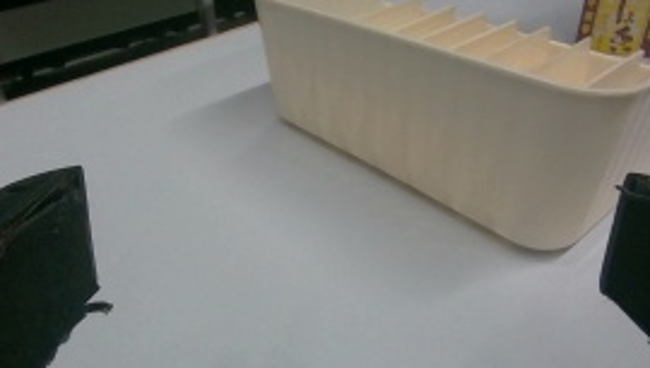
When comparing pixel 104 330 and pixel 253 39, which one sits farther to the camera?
pixel 253 39

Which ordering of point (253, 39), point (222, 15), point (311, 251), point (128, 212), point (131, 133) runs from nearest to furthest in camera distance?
point (311, 251) < point (128, 212) < point (131, 133) < point (253, 39) < point (222, 15)

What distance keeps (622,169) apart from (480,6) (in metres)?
0.38

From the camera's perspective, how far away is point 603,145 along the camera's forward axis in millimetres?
208

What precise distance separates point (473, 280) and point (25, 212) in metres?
0.21

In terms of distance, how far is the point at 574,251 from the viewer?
0.26m

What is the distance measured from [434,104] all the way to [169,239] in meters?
0.15

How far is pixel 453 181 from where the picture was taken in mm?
269

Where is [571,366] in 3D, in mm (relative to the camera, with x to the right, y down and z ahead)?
(95, 70, 207)

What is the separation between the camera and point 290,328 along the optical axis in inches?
8.92

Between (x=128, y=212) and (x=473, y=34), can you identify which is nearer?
(x=128, y=212)

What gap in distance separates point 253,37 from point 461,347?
39.5 centimetres

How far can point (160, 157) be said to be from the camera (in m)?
0.34

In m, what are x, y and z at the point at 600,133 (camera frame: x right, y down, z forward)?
(0.105, -0.019, 0.204)

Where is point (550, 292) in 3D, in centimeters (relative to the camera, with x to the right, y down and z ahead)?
(10.0, 4.8, 23.8)

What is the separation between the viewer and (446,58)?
0.741 ft

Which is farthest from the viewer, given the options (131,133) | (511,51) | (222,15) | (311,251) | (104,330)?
(222,15)

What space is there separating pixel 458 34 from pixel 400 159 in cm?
10.7

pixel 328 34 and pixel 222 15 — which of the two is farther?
pixel 222 15

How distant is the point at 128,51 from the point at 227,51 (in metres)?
1.77

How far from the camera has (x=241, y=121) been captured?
379mm

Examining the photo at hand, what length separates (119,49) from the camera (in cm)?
205.5

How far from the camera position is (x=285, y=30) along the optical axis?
1.004 feet
